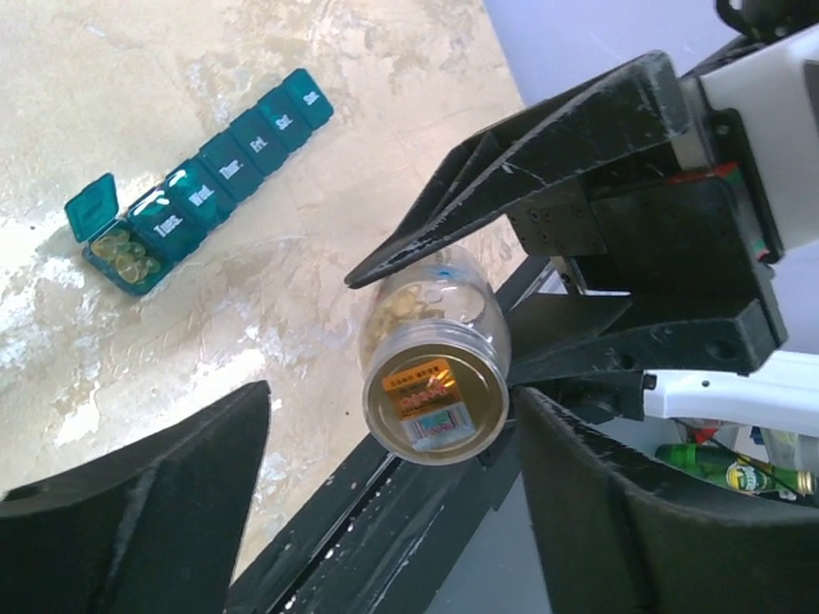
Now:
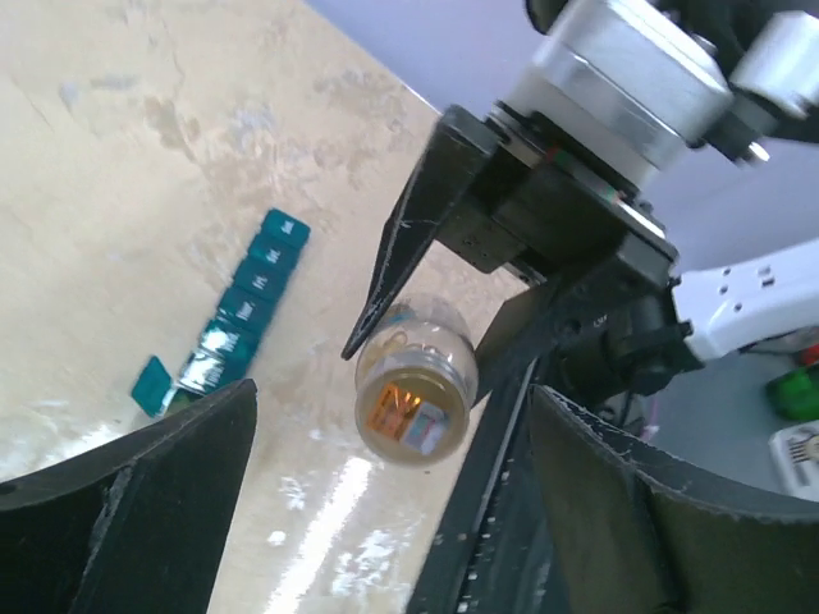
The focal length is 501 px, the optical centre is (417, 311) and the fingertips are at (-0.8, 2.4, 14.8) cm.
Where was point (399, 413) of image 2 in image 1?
[430, 394]
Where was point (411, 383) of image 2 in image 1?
[459, 370]
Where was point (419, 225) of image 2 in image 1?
[521, 176]
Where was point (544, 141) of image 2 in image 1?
[722, 150]
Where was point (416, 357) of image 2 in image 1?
[472, 341]
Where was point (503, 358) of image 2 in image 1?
[529, 362]
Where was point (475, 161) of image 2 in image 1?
[648, 137]
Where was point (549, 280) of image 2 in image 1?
[603, 297]
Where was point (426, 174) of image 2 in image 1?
[573, 120]
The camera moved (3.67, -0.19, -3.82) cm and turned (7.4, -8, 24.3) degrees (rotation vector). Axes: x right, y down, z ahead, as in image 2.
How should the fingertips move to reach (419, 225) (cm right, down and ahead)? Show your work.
In image 1: (521, 176)
Lens distortion: small
Without the rotation = (521, 176) rotated by (-7.4, 8, -24.3) degrees = (538, 194)
Shift in x = 538 − 419 = 119 px
Pixels from centre = 538 − 417 = 121 px
Depth = (focal length × move right − pixels from centre × move ahead) / shift = (501 × 3.67 − 121 × (-3.82)) / 119 = (1838.67 − (-462.22)) / 119 = 2300.89 / 119 = 19.3 cm
Right of the camera = (x − centre x) × depth / focal length = (419 − 417) × 19.3 / 501 = 0.1 cm
Down from the camera = (y − centre y) × depth / focal length = (225 − 311) × 19.3 / 501 = -3.3 cm
Offset = (right, down, depth) − fingertips = (0.1, -3.3, 19.3) − (-0.8, 2.4, 14.8) = (0.9, -5.7, 4.5) cm
Between the fingers? no
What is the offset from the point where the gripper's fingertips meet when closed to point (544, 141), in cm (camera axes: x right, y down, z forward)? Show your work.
In image 1: (722, 150)
Lens distortion: small
Without the rotation = (722, 150) rotated by (-7.4, 8, -24.3) degrees = (719, 78)
Shift in x = 719 − 544 = 175 px
Pixels from centre = 719 − 417 = 302 px
Depth = (focal length × move right − pixels from centre × move ahead) / shift = (501 × 3.67 − 302 × (-3.82)) / 175 = (1838.67 − (-1153.64)) / 175 = 2992.31 / 175 = 17.1 cm
Right of the camera = (x − centre x) × depth / focal length = (544 − 417) × 17.1 / 501 = 4.3 cm
Down from the camera = (y − centre y) × depth / focal length = (141 − 311) × 17.1 / 501 = -5.8 cm
Offset = (right, down, depth) − fingertips = (4.3, -5.8, 17.1) − (-0.8, 2.4, 14.8) = (5.1, -8.2, 2.3) cm
Between the fingers? no
